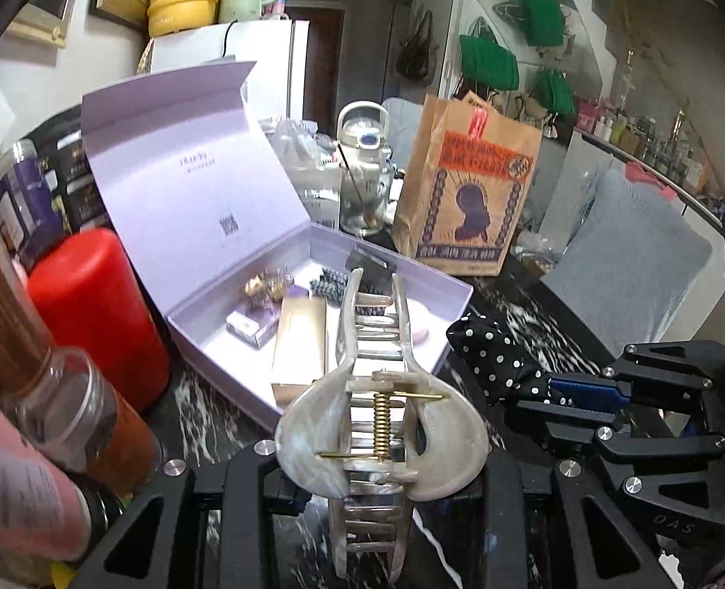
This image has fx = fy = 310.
Prompt: What's the camera depth reading for pixel x=325, y=490?
Response: 6.2 cm or so.

Prompt: What's the camera depth reading for pixel x=353, y=208?
Response: 50.9 cm or so.

Prompt: What's the camera depth reading for pixel x=200, y=325?
Response: 27.9 cm or so.

Prompt: What's the camera depth reading for pixel x=429, y=73?
Response: 170.7 cm or so.

Prompt: What's the camera depth reading for pixel x=494, y=348?
Response: 12.0 cm or so.

Prompt: What's the camera depth reading for pixel x=376, y=363?
Response: 9.2 cm or so.

Prompt: distance camera pixel x=447, y=255
Response: It's 40.1 cm away.

Prompt: Could you work out the distance between pixel x=200, y=325 and pixel x=429, y=73?
Response: I get 222.6 cm.

